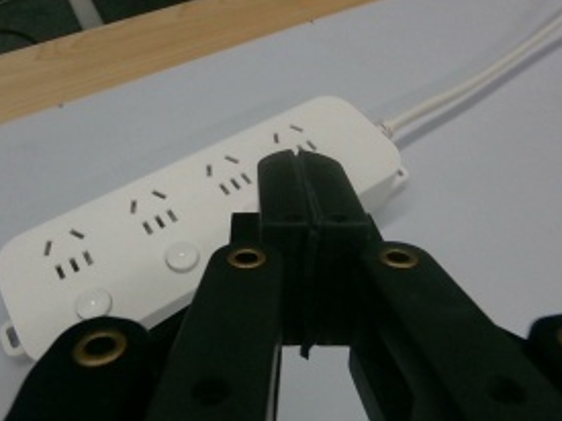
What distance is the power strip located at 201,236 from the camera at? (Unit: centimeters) 20.3 cm
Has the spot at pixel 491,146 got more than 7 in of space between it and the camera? yes
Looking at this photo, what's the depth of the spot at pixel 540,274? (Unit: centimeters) 24.5 cm
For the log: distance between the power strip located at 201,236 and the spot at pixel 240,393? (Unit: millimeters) 156 mm
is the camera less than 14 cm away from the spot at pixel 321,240 yes
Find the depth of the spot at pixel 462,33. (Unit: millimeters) 362 mm
